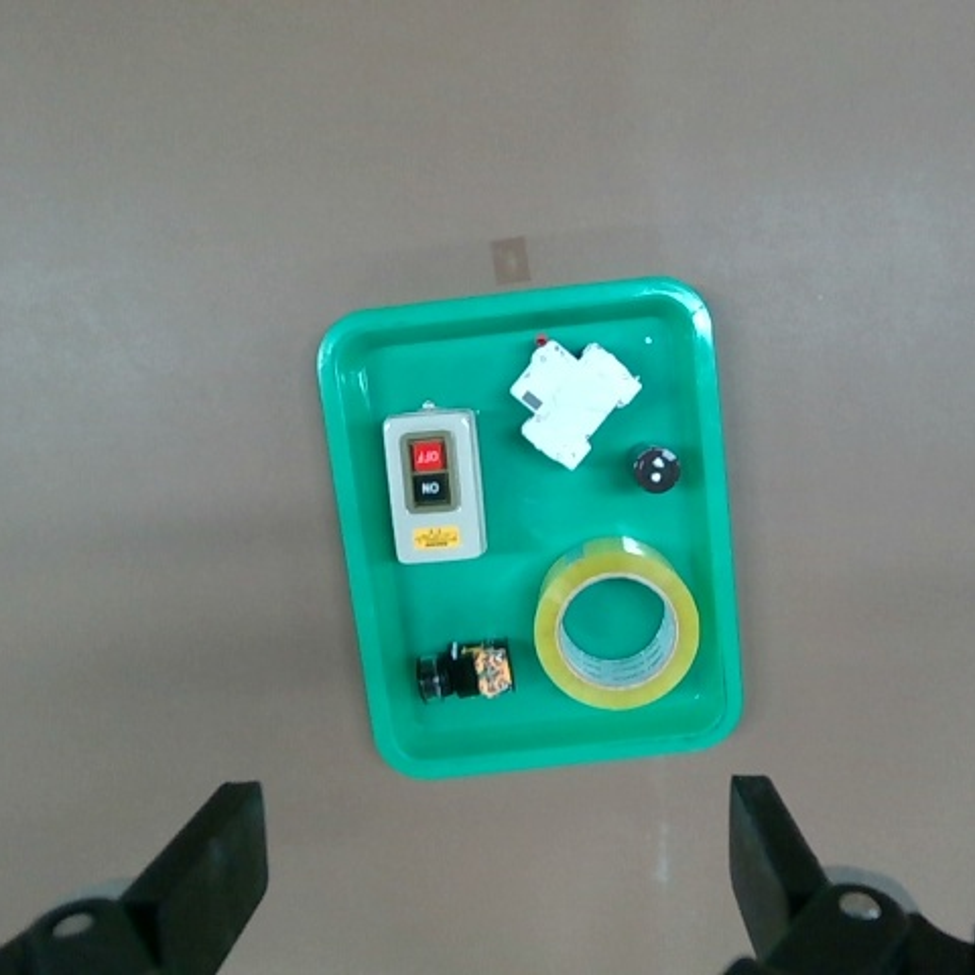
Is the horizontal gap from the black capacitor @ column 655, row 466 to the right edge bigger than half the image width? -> no
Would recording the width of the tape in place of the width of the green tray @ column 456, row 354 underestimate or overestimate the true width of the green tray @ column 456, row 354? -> underestimate
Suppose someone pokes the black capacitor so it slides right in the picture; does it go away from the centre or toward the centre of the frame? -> away from the centre
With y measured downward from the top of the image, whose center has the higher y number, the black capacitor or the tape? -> the tape
